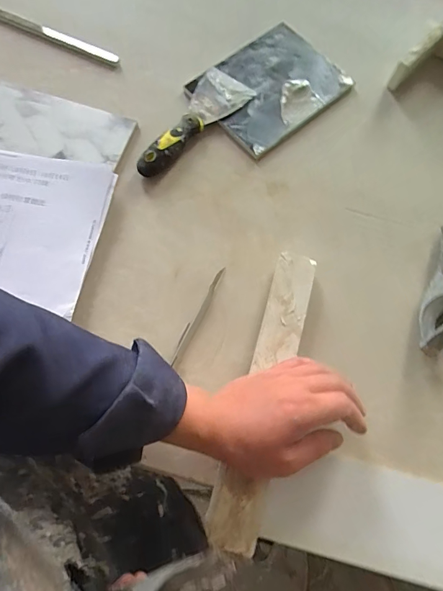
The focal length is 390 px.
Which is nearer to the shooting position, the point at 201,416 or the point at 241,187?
the point at 201,416

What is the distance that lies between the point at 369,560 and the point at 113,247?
16.58 inches

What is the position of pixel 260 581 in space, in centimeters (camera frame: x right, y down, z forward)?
(11.2, 82.4, 111.0)

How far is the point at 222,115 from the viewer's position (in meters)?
0.507

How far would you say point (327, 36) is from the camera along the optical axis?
1.963 ft

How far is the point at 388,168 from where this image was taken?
0.505 metres

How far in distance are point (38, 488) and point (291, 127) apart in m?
0.558

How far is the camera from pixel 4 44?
1.925 feet

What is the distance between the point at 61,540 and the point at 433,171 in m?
0.625

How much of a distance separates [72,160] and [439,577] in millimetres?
594

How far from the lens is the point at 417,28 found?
1.848 ft

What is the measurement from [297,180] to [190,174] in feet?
0.448

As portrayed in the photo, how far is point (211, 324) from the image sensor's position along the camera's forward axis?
1.426 feet

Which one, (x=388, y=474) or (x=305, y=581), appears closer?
(x=388, y=474)

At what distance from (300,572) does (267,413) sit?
106.6 centimetres

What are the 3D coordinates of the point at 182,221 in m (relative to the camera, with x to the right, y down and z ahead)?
(-0.049, -0.091, 0.478)

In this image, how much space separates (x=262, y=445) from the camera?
31.4 cm

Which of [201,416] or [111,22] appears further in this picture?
[111,22]

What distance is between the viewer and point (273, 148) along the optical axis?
50.5 centimetres

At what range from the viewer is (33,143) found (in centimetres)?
50.2

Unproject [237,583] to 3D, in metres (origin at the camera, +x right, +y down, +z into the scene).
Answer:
(0.048, 0.833, 1.116)

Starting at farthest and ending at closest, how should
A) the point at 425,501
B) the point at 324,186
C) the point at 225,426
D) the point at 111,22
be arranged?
the point at 111,22 > the point at 324,186 > the point at 425,501 > the point at 225,426

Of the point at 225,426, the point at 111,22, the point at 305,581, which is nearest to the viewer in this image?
the point at 225,426
